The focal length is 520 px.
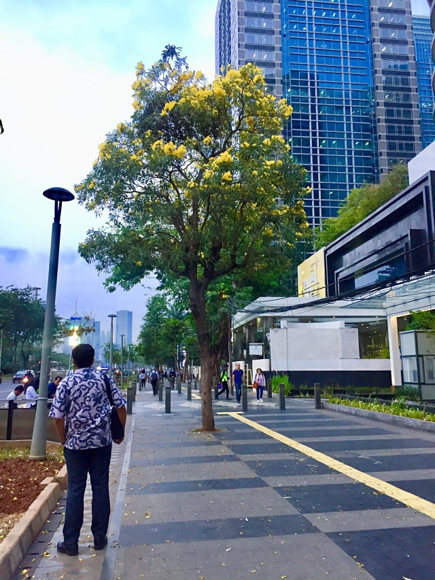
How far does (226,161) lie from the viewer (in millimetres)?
12039

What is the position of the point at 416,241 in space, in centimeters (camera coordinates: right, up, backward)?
(1051, 258, -2738)

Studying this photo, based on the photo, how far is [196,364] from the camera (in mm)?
63344

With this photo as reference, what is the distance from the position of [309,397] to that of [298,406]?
5.40m

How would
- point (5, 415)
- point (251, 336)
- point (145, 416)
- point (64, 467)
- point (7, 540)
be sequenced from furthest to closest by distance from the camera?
point (251, 336) → point (145, 416) → point (5, 415) → point (64, 467) → point (7, 540)

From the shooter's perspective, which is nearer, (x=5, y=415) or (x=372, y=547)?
(x=372, y=547)

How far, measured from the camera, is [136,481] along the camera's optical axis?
766 cm

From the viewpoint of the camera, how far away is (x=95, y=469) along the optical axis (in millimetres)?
4801

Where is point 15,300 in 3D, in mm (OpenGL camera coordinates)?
(-26348, -1417, -67688)

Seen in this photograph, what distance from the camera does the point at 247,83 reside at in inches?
521

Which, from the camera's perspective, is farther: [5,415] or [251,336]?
[251,336]

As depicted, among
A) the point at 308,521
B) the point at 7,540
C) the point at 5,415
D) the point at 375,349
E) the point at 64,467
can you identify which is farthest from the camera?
the point at 375,349

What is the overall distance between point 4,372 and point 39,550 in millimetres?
77886

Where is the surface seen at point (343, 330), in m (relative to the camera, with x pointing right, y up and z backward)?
(7.03, -2.24, -28.95)

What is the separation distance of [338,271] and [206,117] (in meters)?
29.0

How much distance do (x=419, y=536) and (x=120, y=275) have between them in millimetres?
20010

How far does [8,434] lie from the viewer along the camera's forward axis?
11398 millimetres

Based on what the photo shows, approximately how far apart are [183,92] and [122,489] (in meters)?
9.81

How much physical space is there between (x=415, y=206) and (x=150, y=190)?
19338 millimetres

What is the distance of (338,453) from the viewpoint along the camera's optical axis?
31.7 feet

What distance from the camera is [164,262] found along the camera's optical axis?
13.9 m

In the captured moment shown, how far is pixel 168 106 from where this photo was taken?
12836 mm

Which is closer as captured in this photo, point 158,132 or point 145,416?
point 158,132
